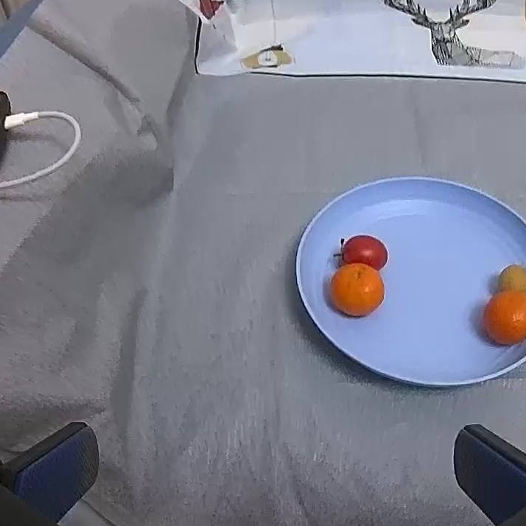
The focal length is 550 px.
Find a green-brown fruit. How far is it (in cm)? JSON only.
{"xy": [515, 280], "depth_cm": 37.3}
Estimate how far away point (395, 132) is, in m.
0.527
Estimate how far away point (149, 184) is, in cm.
43.6
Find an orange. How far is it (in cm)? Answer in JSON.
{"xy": [356, 289], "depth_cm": 37.3}
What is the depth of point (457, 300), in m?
0.388
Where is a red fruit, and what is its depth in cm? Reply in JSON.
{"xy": [366, 252], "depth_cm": 39.7}
